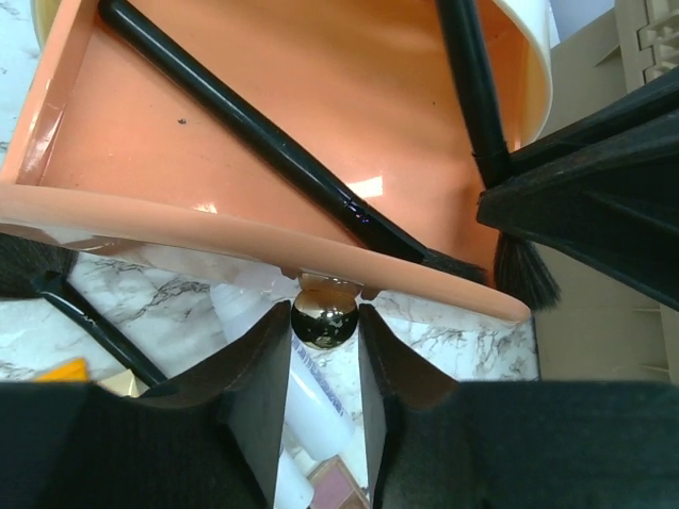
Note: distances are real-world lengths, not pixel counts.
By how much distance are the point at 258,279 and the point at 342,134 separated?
0.276 ft

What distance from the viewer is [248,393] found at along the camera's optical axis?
7.7cm

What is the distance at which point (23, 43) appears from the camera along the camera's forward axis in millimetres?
284

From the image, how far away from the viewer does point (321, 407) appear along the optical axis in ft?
1.024

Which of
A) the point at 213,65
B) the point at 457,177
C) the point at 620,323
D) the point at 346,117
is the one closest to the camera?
the point at 213,65

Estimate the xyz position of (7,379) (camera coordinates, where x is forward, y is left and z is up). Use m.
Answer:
(0.255, 0.204, -0.077)

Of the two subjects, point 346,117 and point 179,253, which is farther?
point 346,117

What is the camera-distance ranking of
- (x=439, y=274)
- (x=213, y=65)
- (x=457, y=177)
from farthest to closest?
(x=457, y=177), (x=213, y=65), (x=439, y=274)

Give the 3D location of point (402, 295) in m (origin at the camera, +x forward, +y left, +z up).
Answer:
(0.115, -0.017, -0.011)

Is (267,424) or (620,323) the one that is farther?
(620,323)

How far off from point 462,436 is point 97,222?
0.282 ft

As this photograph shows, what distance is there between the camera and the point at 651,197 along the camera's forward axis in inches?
4.44

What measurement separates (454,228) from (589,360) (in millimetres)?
335

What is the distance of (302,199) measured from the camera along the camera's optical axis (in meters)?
0.174

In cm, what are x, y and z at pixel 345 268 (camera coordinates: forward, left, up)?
(10.0, -0.2, -0.3)

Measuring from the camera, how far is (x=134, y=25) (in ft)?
0.455

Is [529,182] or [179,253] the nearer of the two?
[179,253]

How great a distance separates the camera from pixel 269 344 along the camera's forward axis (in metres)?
0.102

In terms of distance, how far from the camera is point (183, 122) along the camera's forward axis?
154 mm

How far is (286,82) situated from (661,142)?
13.3 cm

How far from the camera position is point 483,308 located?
0.413 ft

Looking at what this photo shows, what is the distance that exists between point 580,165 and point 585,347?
1.317 ft

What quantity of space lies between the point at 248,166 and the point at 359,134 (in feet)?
0.184
